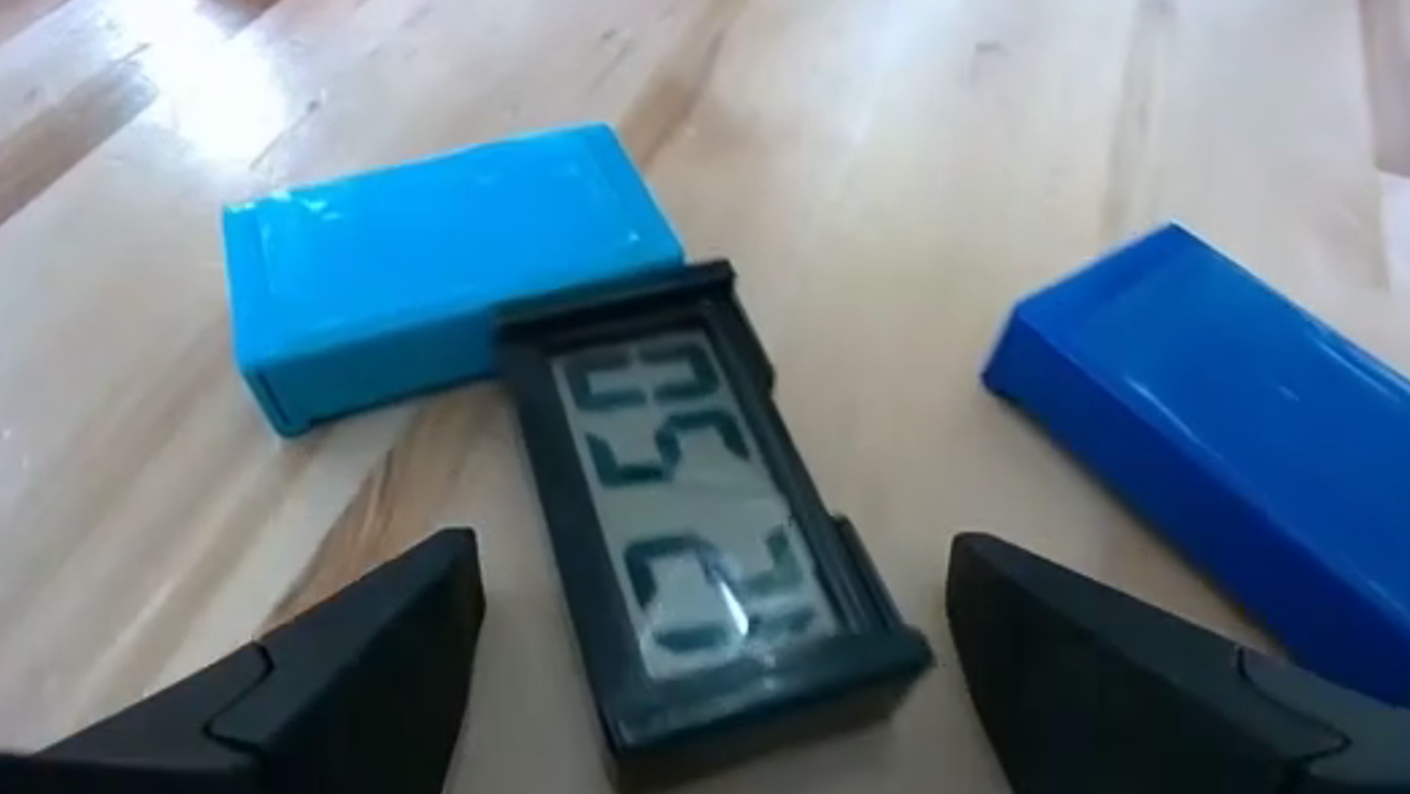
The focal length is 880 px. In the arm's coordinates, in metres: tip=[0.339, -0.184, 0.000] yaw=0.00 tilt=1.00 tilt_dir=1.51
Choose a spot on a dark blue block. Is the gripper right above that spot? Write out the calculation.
Dark blue block: at (1281, 446)
Spot straight below the gripper: (704, 579)
Gap right in the image ≈ 0.065 m
Gap up in the image ≈ 0.009 m
Image right, in the arm's axes = (cos(yaw), sin(yaw)) = (cos(0.00), sin(0.00)) = (1.000, 0.000)
Image up, in the arm's axes = (-sin(yaw), cos(yaw)) = (0.000, 1.000)
Move = gap right · image right + gap up · image up = 0.065 · (1.000, 0.000) + 0.009 · (0.000, 1.000) = (0.065, 0.009) m
New position = tip + move = (0.339, -0.184) + (0.065, 0.009) = (0.404, -0.175) m
Distance to move = √(0.065² + 0.009²) = 0.066 m
Lined up (within 0.02 m)? 0.066 ≥ 0.02, so no
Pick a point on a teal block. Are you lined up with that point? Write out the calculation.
Teal block: at (441, 263)
Spot straight below the gripper: (704, 579)
Gap right in the image ≈ -0.037 m
Gap up in the image ≈ 0.039 m
Image right, in the arm's axes = (cos(yaw), sin(yaw)) = (cos(0.00), sin(0.00)) = (1.000, 0.000)
Image up, in the arm's axes = (-sin(yaw), cos(yaw)) = (0.000, 1.000)
Move = gap right · image right + gap up · image up = -0.037 · (1.000, 0.000) + 0.039 · (0.000, 1.000) = (-0.037, 0.039) m
New position = tip + move = (0.339, -0.184) + (-0.037, 0.039) = (0.302, -0.145) m
Distance to move = √((-0.037)² + 0.039²) = 0.054 m
Lined up (within 0.02 m)? 0.054 ≥ 0.02, so no
